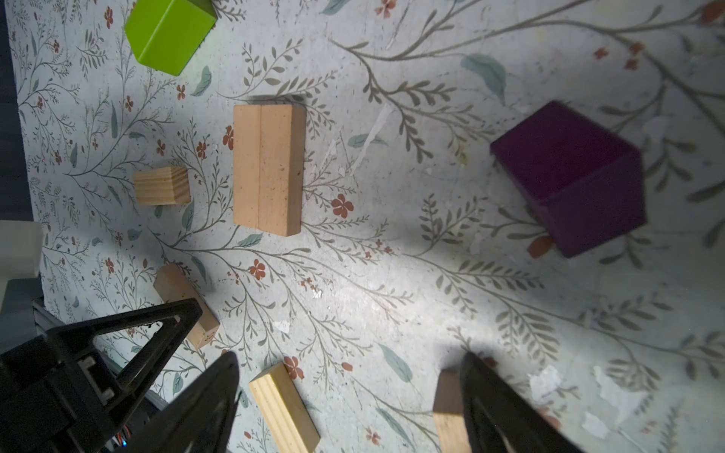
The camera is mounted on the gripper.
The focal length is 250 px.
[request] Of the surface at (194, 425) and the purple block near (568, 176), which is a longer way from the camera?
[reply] The purple block near (568, 176)
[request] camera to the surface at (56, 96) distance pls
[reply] 31.8 cm
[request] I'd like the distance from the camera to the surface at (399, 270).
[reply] 14.6 cm
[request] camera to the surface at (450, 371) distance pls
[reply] 13.9 cm
